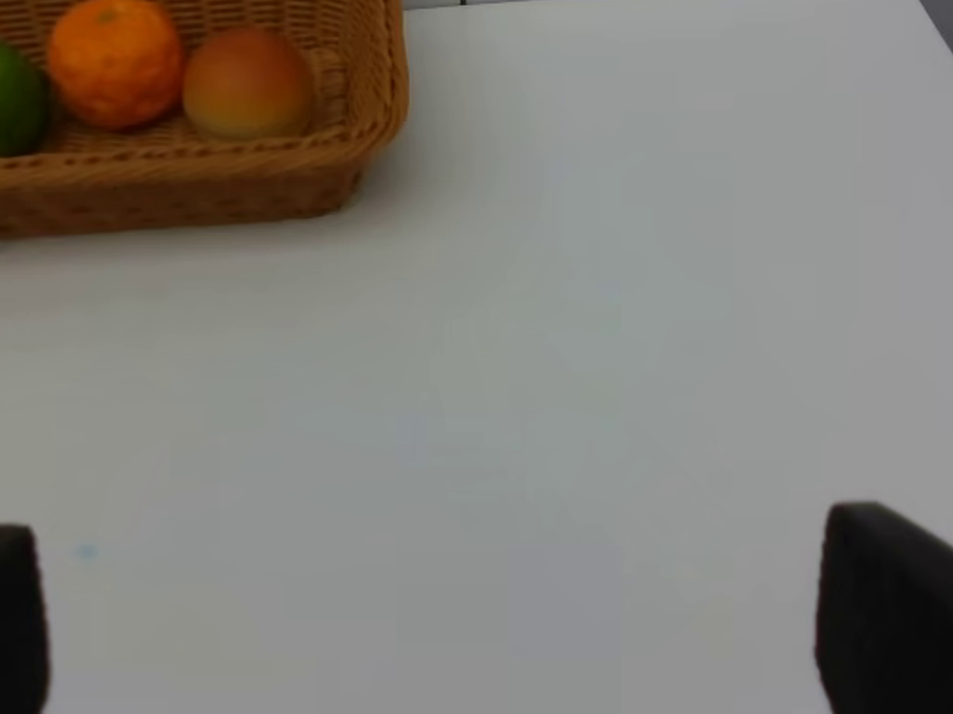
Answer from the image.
<question>Determine the left-right offset of the light tan wicker basket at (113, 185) from the fingertips. (Unit: millimeters)</question>
<answer>Left: 133 millimetres.</answer>
<question>How much does the wrist need to advance for the fingertips to be even with the light tan wicker basket (millimeters)?</question>
<answer>~379 millimetres.</answer>
